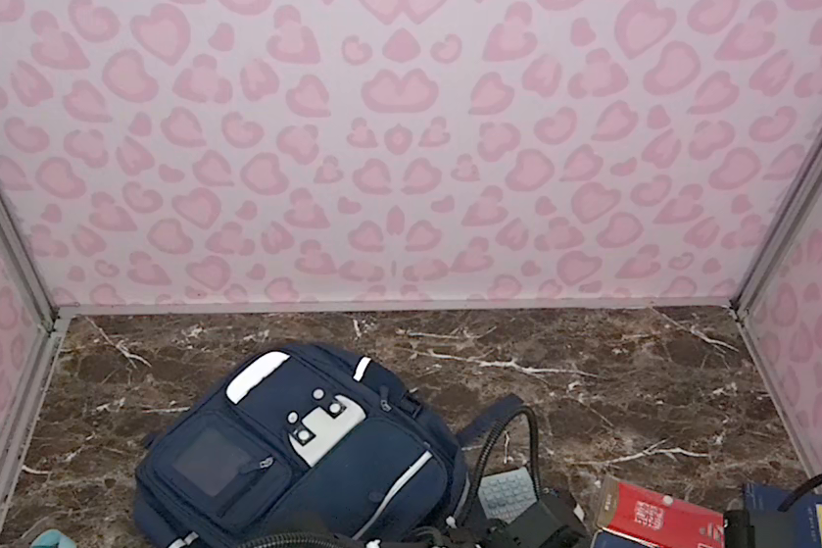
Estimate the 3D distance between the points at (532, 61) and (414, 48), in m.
0.155
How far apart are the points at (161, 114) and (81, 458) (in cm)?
49.5
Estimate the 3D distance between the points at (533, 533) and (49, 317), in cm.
91.8
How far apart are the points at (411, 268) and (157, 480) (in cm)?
53.2
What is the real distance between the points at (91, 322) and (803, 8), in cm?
110.5
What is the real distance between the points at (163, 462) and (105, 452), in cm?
13.8
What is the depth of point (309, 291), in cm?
125.5
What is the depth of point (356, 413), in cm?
100.8
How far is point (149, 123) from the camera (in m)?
1.010
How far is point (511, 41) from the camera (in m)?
0.936
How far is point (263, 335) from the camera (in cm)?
120.3
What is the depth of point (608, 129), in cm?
102.4
